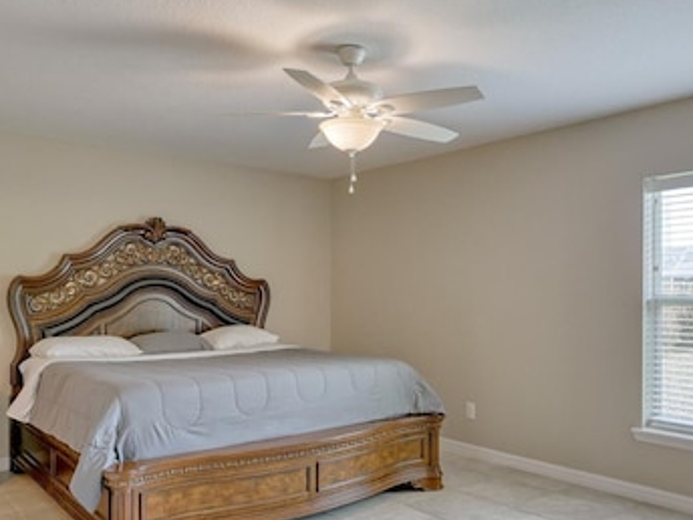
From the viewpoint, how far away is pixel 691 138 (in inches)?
149

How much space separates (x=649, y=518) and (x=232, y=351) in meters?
3.20

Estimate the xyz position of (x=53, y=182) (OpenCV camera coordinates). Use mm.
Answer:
(-2200, -572, 5176)

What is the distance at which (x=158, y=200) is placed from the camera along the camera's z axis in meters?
5.61

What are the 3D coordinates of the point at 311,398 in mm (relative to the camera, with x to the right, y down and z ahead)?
(-197, 806, 3756)

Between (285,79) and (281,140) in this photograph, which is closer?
(285,79)

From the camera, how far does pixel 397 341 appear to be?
582 cm

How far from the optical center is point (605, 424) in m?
4.13

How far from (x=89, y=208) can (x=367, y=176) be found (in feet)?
7.92

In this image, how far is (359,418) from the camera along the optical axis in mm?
3957

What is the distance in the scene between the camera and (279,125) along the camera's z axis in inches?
180

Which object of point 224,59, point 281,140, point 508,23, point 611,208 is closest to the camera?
point 508,23

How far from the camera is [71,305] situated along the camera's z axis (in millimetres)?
5118

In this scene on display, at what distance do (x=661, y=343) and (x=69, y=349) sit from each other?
397 centimetres

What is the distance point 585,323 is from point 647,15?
218 centimetres

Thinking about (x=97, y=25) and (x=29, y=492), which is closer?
(x=97, y=25)

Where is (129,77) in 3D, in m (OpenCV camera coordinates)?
(-1.15, -0.97, 3.67)

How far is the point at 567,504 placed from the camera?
12.6ft

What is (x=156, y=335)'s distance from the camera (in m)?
5.20

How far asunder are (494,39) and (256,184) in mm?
3500

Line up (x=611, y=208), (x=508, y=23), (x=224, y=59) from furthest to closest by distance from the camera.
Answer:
(x=611, y=208)
(x=224, y=59)
(x=508, y=23)

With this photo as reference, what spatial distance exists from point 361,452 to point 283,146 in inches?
98.0

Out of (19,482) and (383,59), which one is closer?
(383,59)
